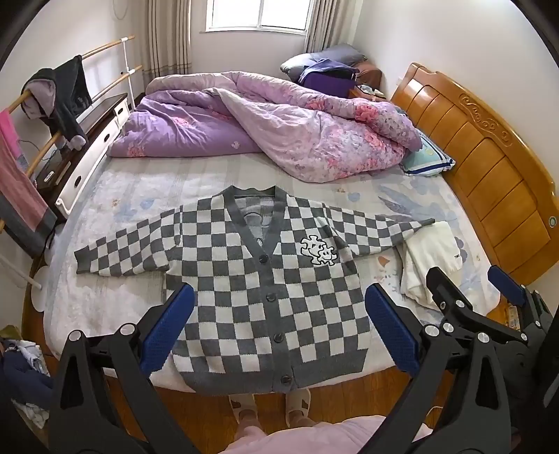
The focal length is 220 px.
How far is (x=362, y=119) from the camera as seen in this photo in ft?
2.86

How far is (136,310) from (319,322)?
0.52 metres

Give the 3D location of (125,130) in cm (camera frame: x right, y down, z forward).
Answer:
(-78.8, -48.4, 81.4)

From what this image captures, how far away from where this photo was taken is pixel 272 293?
1.830 ft

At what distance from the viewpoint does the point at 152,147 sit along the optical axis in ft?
2.59

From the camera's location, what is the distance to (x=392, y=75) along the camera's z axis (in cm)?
154.6

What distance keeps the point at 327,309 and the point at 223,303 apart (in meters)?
0.28

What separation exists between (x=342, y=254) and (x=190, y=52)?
3051 millimetres

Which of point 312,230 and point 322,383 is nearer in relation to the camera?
point 322,383

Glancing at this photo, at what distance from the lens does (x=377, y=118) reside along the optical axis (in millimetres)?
825

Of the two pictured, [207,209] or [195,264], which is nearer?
[195,264]

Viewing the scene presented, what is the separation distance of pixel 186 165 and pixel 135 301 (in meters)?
0.58

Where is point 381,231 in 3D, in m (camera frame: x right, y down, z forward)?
(0.377, 0.021, 0.734)

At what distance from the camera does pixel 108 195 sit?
66.9 cm

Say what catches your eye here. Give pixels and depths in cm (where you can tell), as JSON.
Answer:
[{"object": "clothes rack", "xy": [42, 152]}, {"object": "rumpled purple floral quilt", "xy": [279, 122], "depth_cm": 84.2}, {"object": "wooden headboard", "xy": [489, 167]}, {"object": "grey-and-white checkered cardigan", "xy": [258, 279], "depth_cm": 57.9}]

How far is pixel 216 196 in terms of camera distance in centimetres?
71.8

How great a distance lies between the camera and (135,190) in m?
0.71
